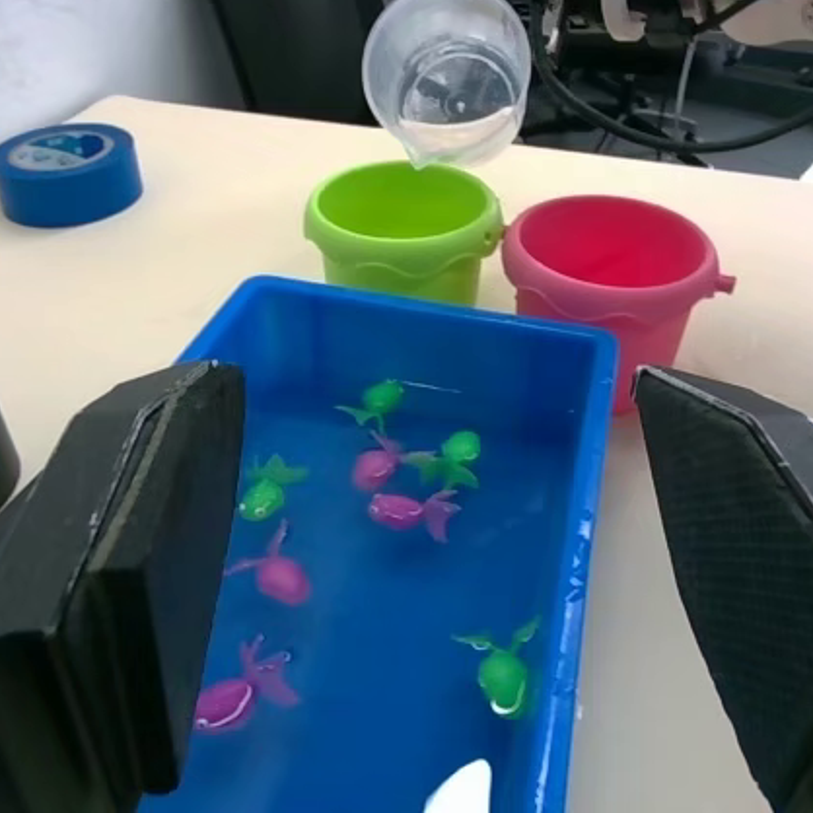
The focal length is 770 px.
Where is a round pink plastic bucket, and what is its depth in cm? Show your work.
Pixel: (623, 267)
Edges: (544, 204), (680, 343)
Apparent span = √((680 - 544)² + (343 - 204)²) = 194 px
Actual span ≈ 11.4 cm
Distance = focal length × actual span / apparent span = 770 × 11.4 / 194 = 45.2 cm
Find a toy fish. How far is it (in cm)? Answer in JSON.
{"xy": [282, 580], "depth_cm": 32.1}
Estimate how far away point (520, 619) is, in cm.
31.0
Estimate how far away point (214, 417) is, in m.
0.081
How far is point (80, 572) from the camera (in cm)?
5.7
